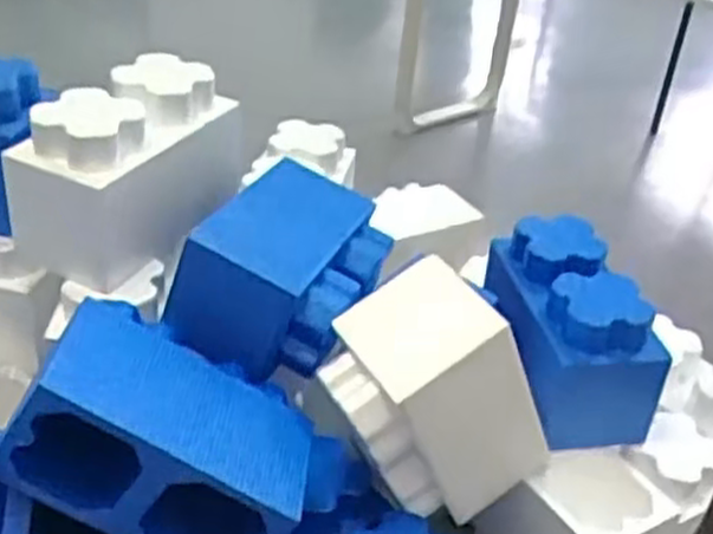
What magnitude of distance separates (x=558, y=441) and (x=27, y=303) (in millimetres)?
739

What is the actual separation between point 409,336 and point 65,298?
43.1 centimetres

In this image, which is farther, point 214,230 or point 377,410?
point 214,230

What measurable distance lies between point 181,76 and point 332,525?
1.929ft

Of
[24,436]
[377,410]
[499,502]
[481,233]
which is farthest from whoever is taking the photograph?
[481,233]

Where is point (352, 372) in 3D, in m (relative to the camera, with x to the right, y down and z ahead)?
(-0.004, 0.119, 1.051)

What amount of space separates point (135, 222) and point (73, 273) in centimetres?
12.8

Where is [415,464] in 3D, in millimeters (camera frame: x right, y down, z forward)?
(71, 239, 1127)

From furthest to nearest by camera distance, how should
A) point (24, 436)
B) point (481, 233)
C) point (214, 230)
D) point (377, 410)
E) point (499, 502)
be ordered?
1. point (481, 233)
2. point (499, 502)
3. point (214, 230)
4. point (377, 410)
5. point (24, 436)

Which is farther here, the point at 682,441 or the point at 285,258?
the point at 682,441

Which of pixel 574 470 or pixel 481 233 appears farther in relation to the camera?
pixel 481 233

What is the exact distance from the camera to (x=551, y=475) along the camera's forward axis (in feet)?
3.958

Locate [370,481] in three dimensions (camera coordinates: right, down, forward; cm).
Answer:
(1.8, 27.9, 121.2)

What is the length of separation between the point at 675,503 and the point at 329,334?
0.501 metres

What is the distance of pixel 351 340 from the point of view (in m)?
1.052

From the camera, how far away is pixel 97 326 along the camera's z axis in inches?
38.63

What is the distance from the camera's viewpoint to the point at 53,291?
1.199m

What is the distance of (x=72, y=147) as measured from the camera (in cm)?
107.5

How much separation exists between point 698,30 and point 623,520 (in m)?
1.943

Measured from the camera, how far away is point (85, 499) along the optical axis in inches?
38.22

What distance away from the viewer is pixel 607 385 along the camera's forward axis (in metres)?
1.225

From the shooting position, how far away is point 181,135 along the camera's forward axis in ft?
3.765

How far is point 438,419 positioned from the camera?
3.483ft
